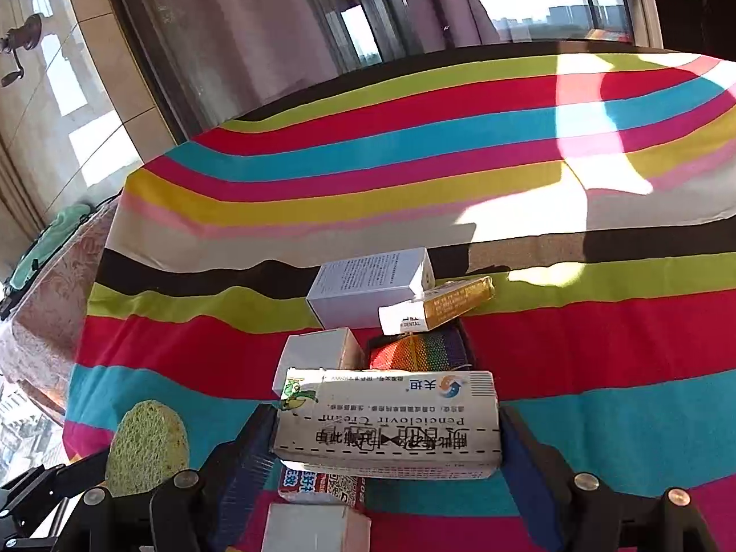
Q: Can you tell how far the rainbow pouch is from the camera, in centimeters? Answer in JSON.
A: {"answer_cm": 17.7}
Q: Is the long white cream box at pixel (391, 422)'s width under 5 cm? Answer in JSON.
A: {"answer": true}
Q: what is distance between the yellow-and-white box at pixel (437, 308) and the striped cloth at pixel (619, 319)
I need it in centimeters. Answer in JSON.
A: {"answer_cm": 11.8}
